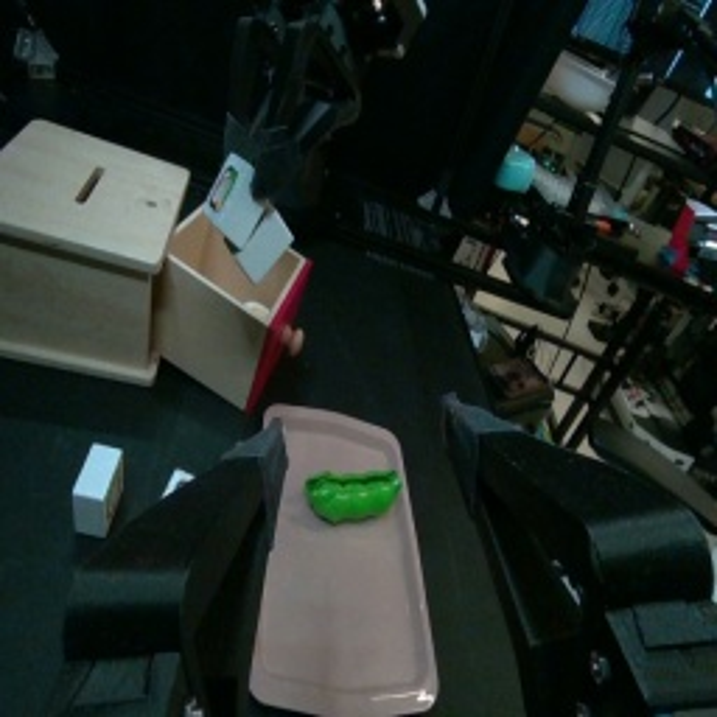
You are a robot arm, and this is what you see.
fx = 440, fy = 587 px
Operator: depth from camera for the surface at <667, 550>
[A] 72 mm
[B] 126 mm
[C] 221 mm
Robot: A
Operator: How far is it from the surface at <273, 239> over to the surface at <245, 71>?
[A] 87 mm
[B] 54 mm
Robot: A
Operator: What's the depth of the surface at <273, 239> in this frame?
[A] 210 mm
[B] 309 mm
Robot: B
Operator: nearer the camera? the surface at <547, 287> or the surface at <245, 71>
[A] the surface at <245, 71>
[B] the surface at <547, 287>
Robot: A
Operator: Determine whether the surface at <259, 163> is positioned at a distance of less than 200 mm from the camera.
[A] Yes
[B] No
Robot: B
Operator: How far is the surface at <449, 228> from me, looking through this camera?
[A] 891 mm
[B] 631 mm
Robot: A
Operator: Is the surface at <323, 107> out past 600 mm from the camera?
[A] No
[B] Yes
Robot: A
